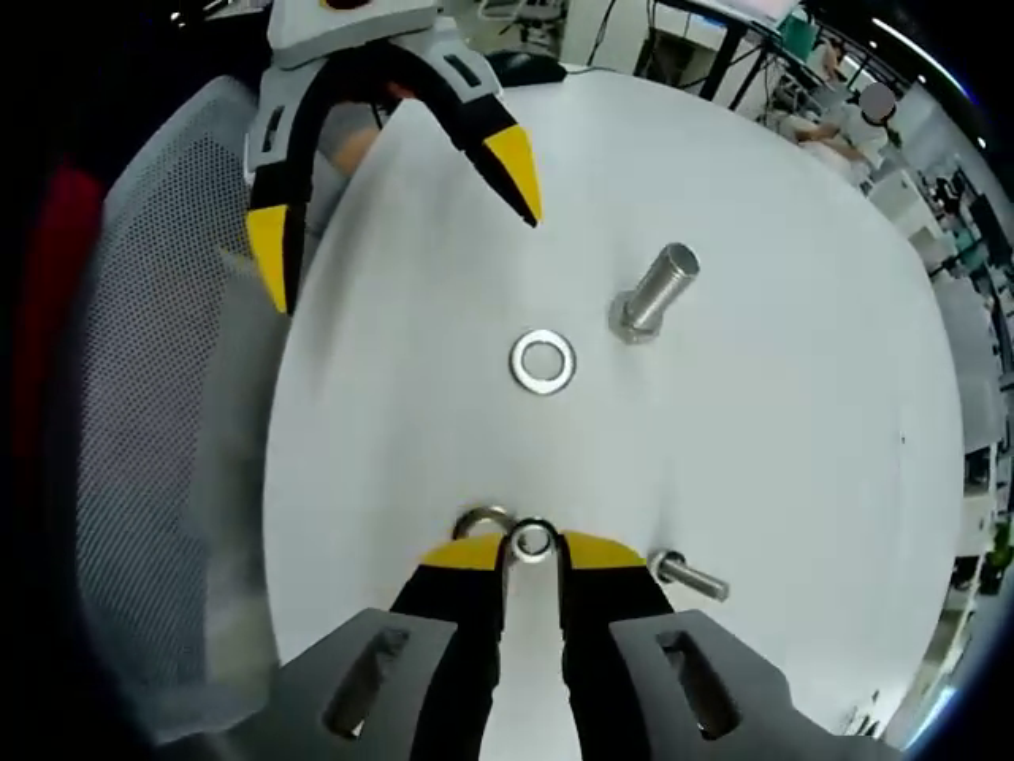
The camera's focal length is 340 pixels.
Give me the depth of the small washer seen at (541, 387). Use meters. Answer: Looking through the camera, the small washer seen at (541, 387) is about 0.173 meters away.
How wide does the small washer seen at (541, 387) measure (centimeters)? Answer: For the small washer seen at (541, 387), the width is 3.4 centimeters.
